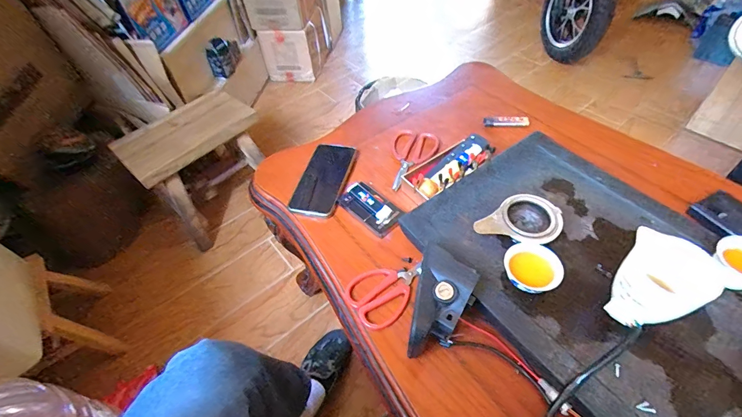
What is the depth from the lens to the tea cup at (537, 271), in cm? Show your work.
Opposite edges: (503, 267), (564, 267)
Physical span parallel to the image plane: about 7.4 cm
Span in pixels = 564 - 503 = 61 px
Focal length: about 360 px
Depth = focal length * physical span / span in pixels = 360 * 7.4 / 61 = 43.7 cm
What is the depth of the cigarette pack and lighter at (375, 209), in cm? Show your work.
Opposite edges: (345, 189), (394, 226)
Physical span parallel to the image plane: about 10.0 cm
Span in pixels = sqrt((394 - 345)^2 + (226 - 189)^2) = 61 px
Depth = focal length * physical span / span in pixels = 360 * 10.0 / 61 = 59.0 cm
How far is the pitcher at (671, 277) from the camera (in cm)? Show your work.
Opposite edges: (630, 250), (720, 295)
Physical span parallel to the image plane: about 10.9 cm
Span in pixels = sqrt((720 - 630)^2 + (295 - 250)^2) = 101 px
Depth = focal length * physical span / span in pixels = 360 * 10.9 / 101 = 38.9 cm
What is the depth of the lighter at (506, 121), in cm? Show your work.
Opposite edges: (483, 121), (529, 121)
Physical span parallel to the image plane: about 9.0 cm
Span in pixels = 529 - 483 = 46 px
Depth = focal length * physical span / span in pixels = 360 * 9.0 / 46 = 70.4 cm
